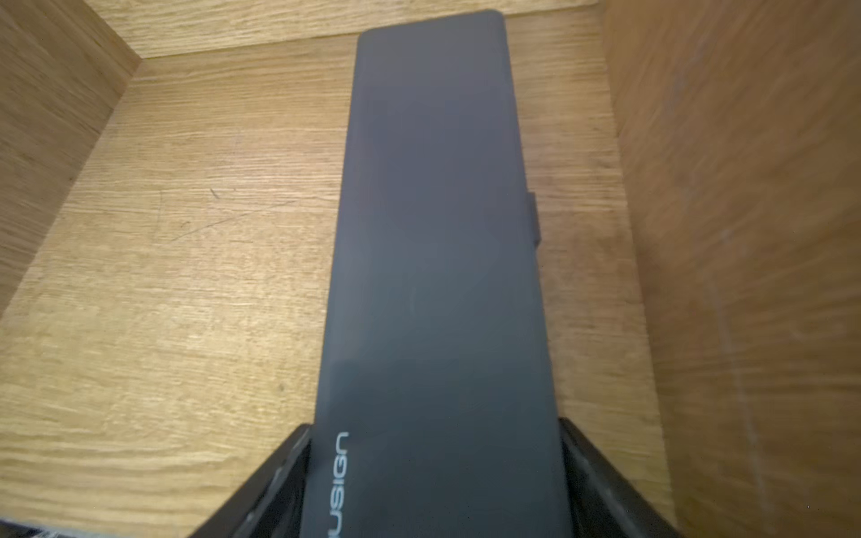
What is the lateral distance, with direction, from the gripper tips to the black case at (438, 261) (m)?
0.003 meters to the right
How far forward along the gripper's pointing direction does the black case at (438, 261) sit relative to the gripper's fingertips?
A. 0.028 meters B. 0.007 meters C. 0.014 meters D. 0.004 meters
A
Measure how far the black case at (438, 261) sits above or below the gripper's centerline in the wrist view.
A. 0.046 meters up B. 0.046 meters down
A
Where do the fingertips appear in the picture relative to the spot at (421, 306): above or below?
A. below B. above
A
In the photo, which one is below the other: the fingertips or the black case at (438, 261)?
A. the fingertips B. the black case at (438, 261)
A
